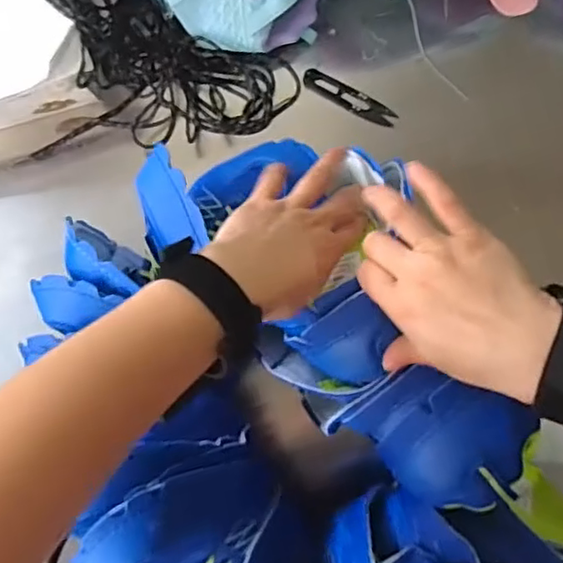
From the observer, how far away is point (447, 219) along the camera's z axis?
33.8cm

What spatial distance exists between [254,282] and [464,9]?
1.565 ft

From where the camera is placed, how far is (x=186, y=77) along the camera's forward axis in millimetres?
585

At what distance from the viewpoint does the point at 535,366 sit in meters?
0.302

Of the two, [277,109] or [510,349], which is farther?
[277,109]

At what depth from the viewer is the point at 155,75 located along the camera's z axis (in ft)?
1.900

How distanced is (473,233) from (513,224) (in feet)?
1.700

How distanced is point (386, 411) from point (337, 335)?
6.4 centimetres

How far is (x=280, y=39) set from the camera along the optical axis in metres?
0.575

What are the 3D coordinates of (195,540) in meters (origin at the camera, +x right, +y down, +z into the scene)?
(-0.055, 0.166, 0.421)

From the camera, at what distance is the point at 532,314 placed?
0.308m

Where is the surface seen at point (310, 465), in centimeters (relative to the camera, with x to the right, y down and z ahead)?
(3.1, 18.3, 63.3)

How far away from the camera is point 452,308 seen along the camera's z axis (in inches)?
12.72

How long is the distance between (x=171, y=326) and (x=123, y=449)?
6.0 cm

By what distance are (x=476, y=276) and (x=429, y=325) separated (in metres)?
0.037

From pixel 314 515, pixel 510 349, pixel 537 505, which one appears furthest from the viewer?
pixel 314 515

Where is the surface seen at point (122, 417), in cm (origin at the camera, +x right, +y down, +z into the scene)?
(-7.4, 6.2, 29.7)

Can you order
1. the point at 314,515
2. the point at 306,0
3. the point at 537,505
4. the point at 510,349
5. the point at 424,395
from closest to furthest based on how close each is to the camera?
the point at 510,349 < the point at 424,395 < the point at 537,505 < the point at 306,0 < the point at 314,515

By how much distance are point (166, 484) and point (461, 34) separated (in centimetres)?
55.4

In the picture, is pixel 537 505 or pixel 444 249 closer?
pixel 444 249

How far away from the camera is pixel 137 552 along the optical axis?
1.327ft

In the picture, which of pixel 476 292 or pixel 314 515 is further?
pixel 314 515

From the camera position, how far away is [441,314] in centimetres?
32.6
